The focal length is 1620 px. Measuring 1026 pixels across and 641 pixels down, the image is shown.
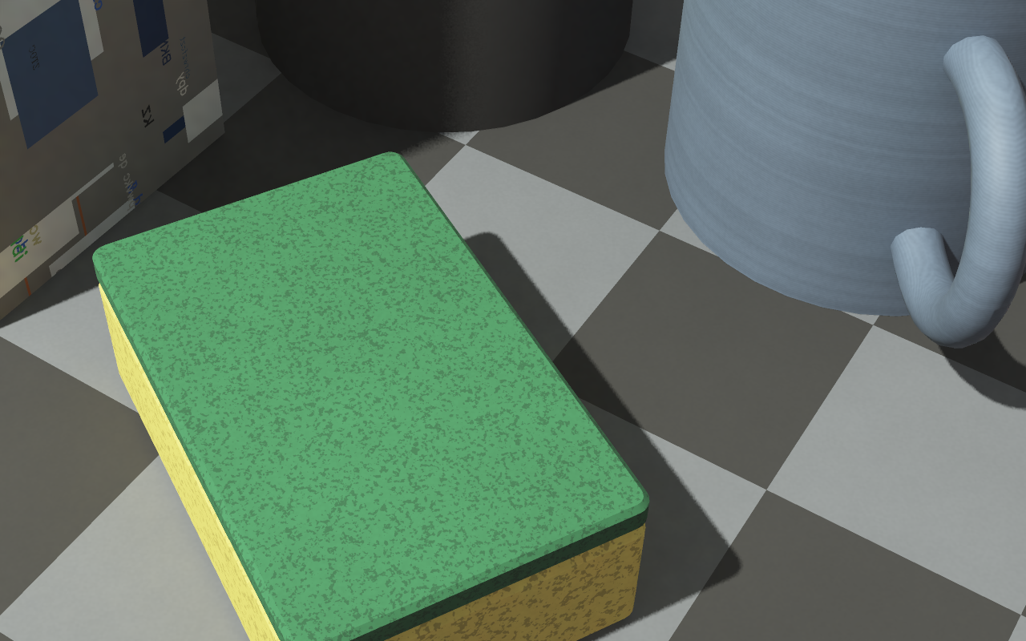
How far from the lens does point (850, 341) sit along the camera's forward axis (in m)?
0.315

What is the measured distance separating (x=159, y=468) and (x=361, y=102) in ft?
0.330

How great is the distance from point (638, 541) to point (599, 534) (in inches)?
0.41

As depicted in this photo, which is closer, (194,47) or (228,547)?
(228,547)

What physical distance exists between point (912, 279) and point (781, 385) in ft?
0.104

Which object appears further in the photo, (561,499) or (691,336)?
(691,336)

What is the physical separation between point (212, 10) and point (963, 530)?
20.9 cm

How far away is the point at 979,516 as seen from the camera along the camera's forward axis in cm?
28.8

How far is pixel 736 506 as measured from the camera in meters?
0.287

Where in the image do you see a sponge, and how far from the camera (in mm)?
(369,421), 256 mm

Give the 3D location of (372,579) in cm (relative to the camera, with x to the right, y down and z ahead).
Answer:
(-2.1, 3.8, 23.6)

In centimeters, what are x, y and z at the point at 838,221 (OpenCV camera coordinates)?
(6.1, -1.9, 30.4)

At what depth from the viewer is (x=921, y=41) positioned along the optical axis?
0.888 ft

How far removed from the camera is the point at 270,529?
0.242m

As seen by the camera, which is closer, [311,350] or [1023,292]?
[311,350]

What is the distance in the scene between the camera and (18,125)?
0.958ft

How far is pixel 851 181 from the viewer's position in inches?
11.65

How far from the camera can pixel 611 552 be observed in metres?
0.251
